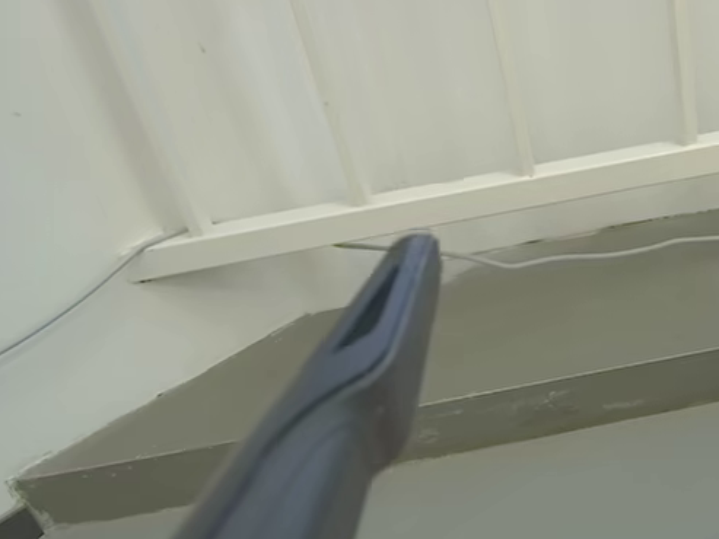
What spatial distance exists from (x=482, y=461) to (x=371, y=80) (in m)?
0.54

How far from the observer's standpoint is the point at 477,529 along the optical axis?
717mm

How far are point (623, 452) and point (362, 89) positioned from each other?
601 millimetres

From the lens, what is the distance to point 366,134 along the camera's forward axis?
1.05m

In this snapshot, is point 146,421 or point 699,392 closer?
point 699,392

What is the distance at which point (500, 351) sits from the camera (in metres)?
0.83

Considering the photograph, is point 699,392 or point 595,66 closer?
point 699,392

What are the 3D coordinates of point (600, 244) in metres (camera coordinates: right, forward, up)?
(0.339, 0.979, 0.035)

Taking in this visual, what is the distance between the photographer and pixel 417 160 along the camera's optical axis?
105.8 cm

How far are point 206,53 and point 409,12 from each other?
263mm

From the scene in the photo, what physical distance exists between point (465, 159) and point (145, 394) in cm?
51.6

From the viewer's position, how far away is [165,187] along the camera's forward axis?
2.862 feet

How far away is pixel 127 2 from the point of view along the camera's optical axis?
827mm

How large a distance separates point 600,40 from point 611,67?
44mm

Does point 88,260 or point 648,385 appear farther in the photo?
point 88,260

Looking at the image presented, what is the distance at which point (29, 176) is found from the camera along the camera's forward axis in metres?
0.82

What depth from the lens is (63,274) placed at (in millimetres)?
867

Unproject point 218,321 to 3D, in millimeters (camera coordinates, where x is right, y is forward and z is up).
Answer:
(-173, 989, -64)

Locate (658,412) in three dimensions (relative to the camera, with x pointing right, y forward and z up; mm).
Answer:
(328, 753, -164)

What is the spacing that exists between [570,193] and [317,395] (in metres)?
0.75

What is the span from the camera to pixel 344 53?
3.257 ft
